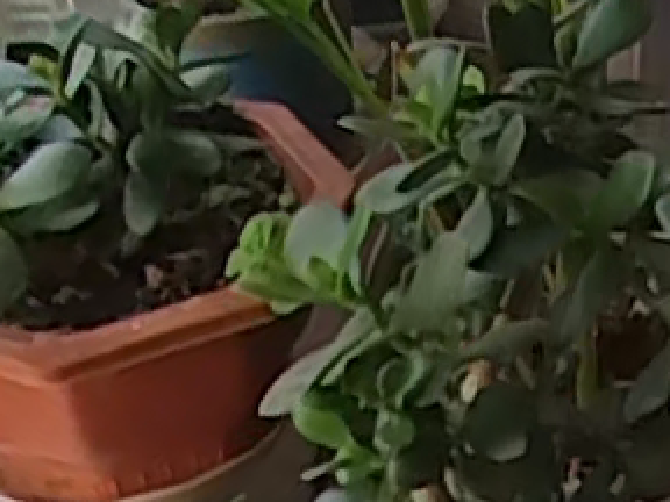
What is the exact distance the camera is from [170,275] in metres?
0.701

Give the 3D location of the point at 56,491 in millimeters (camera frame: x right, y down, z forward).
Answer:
(-144, 127, 733)

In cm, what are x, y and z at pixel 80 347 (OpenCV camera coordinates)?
(-11.2, 4.3, 62.1)

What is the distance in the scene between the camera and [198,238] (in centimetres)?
73.0

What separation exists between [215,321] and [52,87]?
152 mm

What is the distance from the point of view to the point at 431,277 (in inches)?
21.05

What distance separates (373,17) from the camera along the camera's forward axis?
3.776 feet

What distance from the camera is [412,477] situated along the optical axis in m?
0.528

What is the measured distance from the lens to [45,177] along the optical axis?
0.642 metres

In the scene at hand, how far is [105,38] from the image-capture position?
2.272 feet

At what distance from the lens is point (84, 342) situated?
2.047ft

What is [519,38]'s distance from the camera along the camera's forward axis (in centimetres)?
62.9

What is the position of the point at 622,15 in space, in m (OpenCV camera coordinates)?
(0.132, -0.109, 0.598)
